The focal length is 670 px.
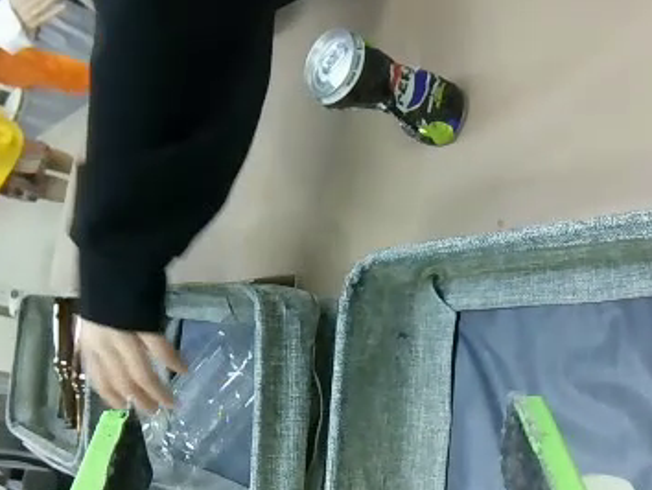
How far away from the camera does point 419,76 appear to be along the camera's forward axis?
0.504 metres

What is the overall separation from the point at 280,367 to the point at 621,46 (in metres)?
0.355

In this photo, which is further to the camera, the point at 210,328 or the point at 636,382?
the point at 210,328

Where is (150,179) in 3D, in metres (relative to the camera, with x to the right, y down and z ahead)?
(-0.132, -0.049, 0.491)

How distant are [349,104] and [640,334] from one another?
0.256 m

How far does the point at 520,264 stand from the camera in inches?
16.89

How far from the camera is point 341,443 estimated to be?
44.4 centimetres

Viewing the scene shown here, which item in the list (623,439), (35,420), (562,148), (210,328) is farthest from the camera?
(35,420)

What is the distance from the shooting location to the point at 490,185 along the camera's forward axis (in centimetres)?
50.2

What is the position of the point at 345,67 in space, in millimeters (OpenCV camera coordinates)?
(14, -125, 460)

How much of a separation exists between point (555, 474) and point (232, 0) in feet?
1.416

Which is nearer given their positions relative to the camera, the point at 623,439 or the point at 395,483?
the point at 623,439

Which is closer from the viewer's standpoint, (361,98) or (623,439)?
(623,439)

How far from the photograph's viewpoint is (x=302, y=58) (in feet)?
2.352

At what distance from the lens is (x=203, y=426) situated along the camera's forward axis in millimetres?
681

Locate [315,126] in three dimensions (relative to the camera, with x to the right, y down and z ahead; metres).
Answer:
(-0.010, -0.120, 0.672)

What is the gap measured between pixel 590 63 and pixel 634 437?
26.6cm

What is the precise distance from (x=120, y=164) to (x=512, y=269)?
0.971 ft

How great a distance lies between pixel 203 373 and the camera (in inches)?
27.70

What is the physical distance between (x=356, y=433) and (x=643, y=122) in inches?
11.56

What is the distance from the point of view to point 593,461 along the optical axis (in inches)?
15.12

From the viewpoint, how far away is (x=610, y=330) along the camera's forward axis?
39.6cm

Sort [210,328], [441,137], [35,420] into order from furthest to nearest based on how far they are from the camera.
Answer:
[35,420]
[210,328]
[441,137]
